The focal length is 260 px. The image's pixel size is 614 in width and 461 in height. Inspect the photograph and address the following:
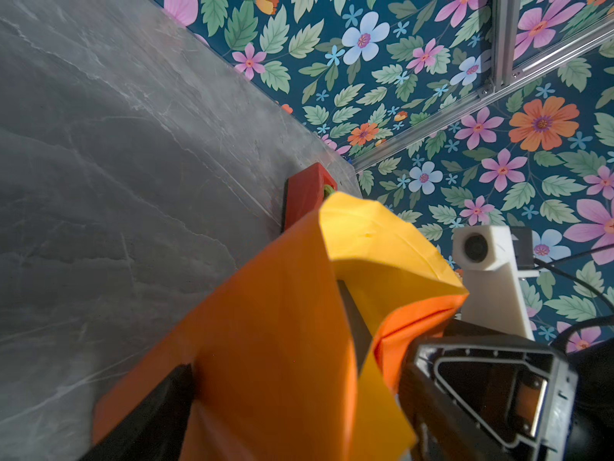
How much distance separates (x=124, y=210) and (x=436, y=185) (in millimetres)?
737

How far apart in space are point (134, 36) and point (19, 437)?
33.4 centimetres

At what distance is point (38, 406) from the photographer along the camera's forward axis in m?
0.138

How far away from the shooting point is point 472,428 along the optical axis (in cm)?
6.4

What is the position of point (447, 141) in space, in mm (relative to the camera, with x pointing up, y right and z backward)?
(230, 388, -723)

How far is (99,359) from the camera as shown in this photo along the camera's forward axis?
16.6cm

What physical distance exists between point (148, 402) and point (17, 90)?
0.777 feet

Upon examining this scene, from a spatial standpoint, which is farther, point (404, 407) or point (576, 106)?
point (576, 106)

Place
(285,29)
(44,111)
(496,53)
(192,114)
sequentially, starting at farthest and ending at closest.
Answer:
(496,53)
(285,29)
(192,114)
(44,111)

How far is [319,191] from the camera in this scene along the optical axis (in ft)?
1.224

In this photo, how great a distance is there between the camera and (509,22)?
0.504 meters

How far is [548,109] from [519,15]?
0.217m

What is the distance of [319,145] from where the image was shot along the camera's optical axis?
0.616 meters

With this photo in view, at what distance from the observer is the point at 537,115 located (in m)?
0.615

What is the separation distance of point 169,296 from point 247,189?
170mm

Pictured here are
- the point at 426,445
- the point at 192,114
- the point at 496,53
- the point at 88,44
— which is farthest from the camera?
the point at 496,53

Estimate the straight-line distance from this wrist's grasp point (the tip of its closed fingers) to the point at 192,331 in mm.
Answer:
42

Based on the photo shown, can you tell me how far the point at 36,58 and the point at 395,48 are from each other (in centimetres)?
54.3

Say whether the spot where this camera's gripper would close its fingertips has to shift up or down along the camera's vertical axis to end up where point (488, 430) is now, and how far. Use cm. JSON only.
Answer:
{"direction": "down", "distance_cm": 5.1}

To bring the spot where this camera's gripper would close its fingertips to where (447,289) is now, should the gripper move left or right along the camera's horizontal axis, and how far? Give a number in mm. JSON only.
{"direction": "right", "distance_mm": 72}

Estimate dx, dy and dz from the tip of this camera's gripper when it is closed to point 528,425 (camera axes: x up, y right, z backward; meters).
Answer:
(-0.046, 0.122, -0.046)

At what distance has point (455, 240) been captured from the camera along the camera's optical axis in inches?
8.57

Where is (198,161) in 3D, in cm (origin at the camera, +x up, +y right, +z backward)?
(7.3, -12.4, -29.2)

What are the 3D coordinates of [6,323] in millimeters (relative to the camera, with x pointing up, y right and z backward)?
(-49, -168, -138)

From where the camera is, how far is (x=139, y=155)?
0.772 ft

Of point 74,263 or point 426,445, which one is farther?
point 74,263

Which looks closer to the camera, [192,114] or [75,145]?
[75,145]
